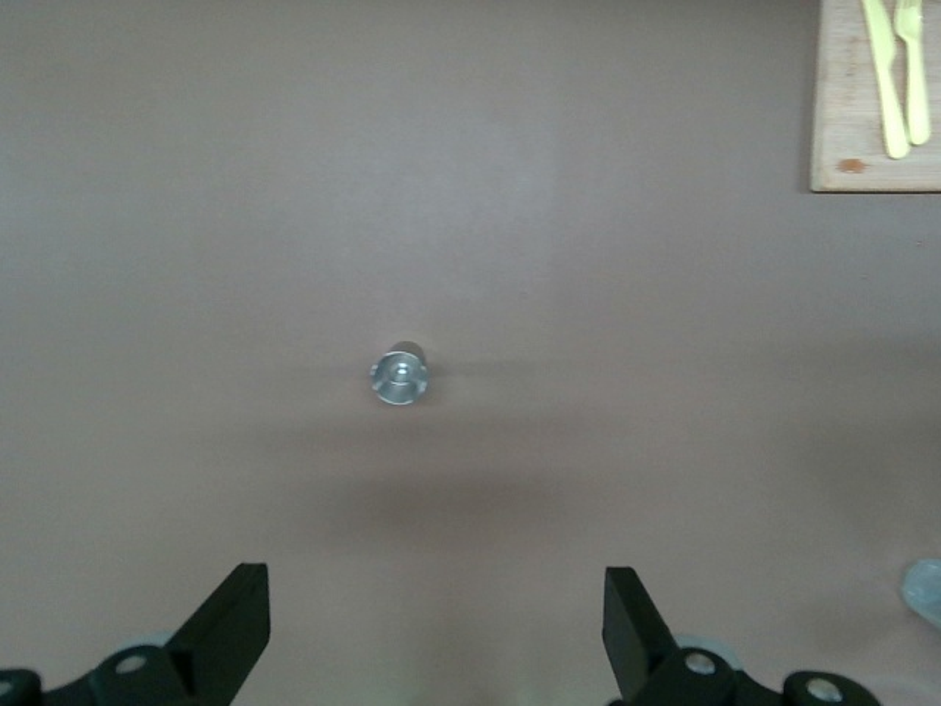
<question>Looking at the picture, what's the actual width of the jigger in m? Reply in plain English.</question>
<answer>Maybe 0.061 m.</answer>
